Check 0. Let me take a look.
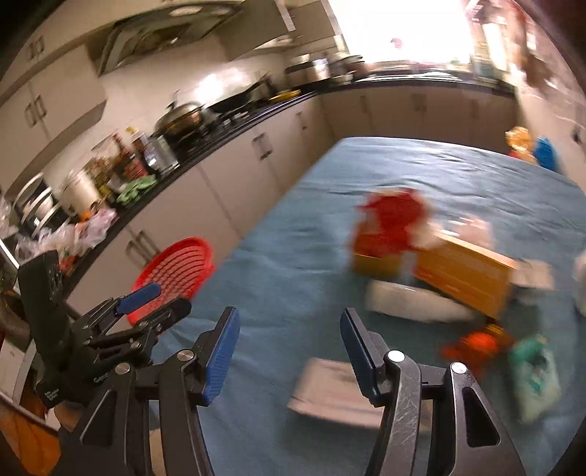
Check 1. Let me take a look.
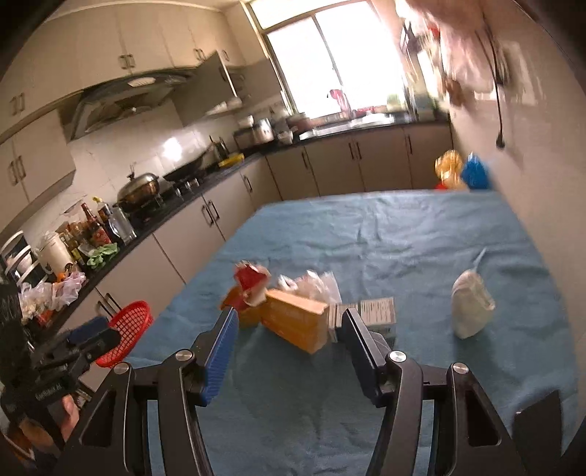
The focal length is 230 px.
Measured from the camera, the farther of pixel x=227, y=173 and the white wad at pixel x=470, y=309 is pixel x=227, y=173.
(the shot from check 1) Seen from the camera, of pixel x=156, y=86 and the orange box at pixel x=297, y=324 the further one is pixel x=156, y=86.
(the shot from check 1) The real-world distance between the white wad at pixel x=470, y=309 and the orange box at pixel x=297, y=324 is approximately 19.9 cm.
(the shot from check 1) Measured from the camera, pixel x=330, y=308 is 24.6 cm away.
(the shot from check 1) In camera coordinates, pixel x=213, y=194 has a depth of 129.0 cm.
